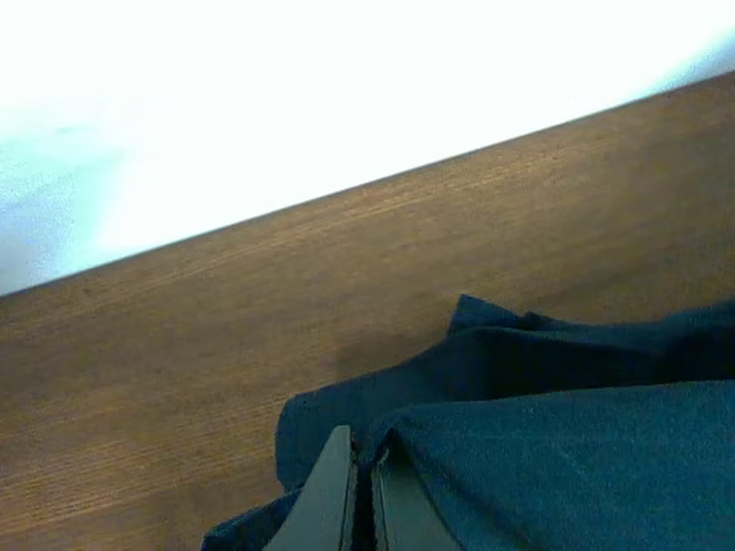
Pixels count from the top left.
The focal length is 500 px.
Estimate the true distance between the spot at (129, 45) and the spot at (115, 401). 19.1 cm
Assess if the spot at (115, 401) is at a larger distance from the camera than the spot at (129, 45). yes
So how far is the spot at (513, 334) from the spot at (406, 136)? 13.1 cm
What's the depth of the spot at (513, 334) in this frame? 25.2 cm
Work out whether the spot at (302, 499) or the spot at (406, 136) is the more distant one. the spot at (406, 136)
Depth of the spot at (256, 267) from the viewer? 30.8 cm
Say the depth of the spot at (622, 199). 29.1 cm
